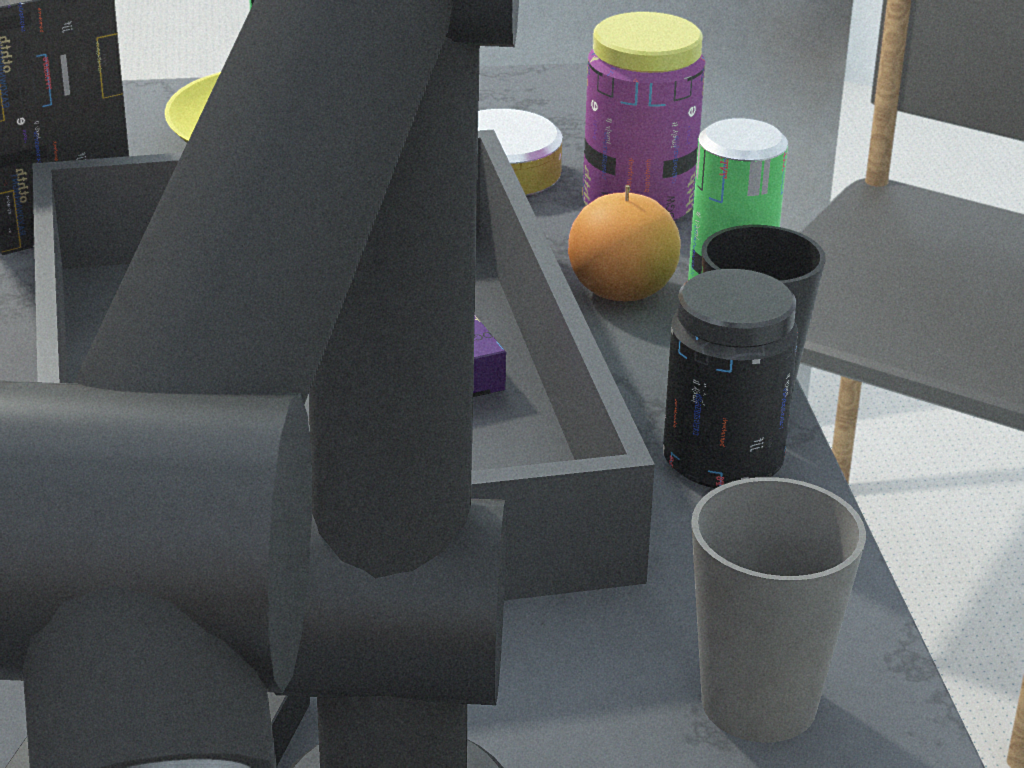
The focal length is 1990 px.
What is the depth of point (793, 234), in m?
1.165
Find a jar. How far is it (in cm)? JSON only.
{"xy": [730, 377], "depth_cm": 106.3}
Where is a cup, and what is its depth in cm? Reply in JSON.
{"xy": [766, 615], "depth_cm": 88.3}
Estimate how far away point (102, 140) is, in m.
1.322
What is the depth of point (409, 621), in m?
0.750
